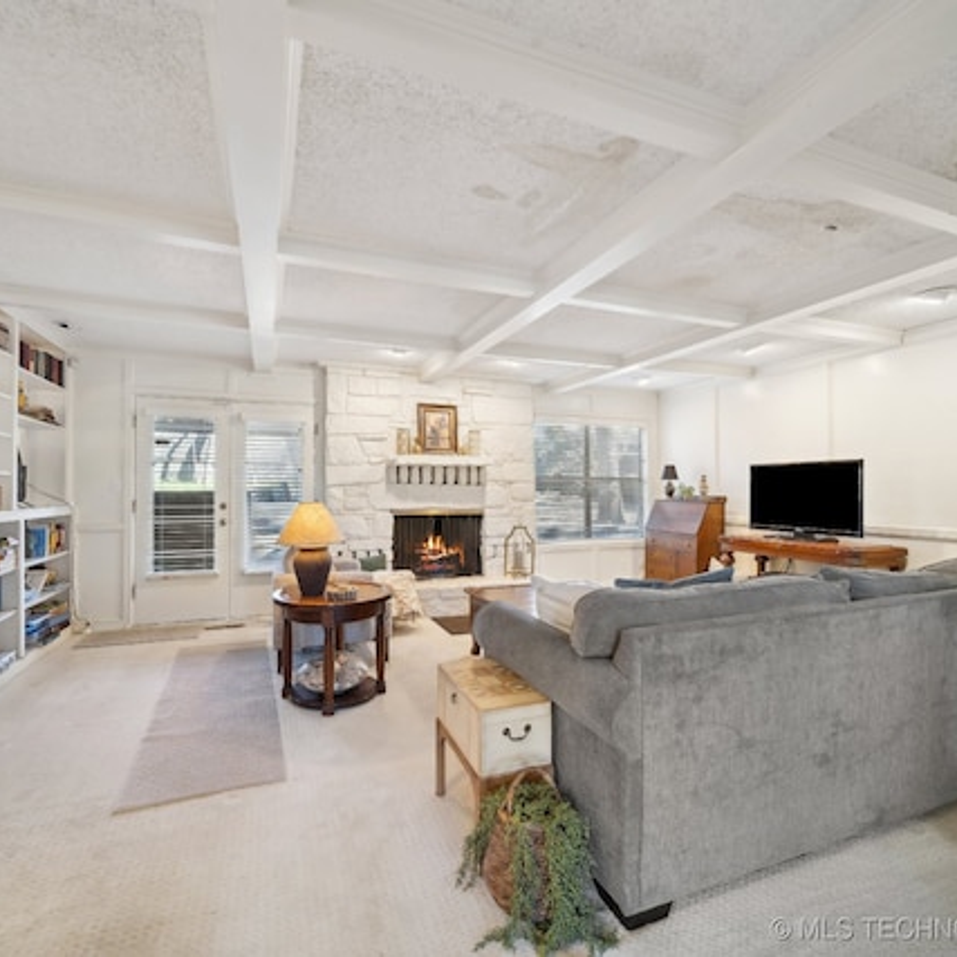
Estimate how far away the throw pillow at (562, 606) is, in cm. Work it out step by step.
Opposite edges: (531, 588), (600, 588)
Real size ~ 26.9 cm
Apparent size = 600 - 531 = 69 px
Focal length ~ 540 px
Depth = focal length * real size / apparent size = 540 * 26.9 / 69 = 210.5 cm
